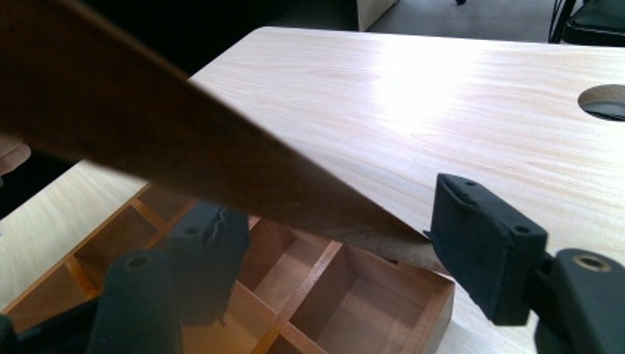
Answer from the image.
**Question:** Find the distance between the surface at (605, 192) and the camera.
**Answer:** 9 in.

**Question:** Find the distance between the surface at (304, 260) and the camera.
**Answer:** 10 in.

**Question:** Find the distance between the surface at (109, 282) and the camera.
**Answer:** 2 in.

**Question:** Find the distance between the surface at (571, 165) and the camera.
**Answer:** 9 in.

**Question:** Find the distance between the surface at (417, 199) and the camera.
**Answer:** 10 in.

**Question:** Find the distance between the surface at (366, 67) and the camera.
**Answer:** 16 in.

**Question:** How far does the camera sit from the surface at (429, 157)?
**Answer:** 11 in.

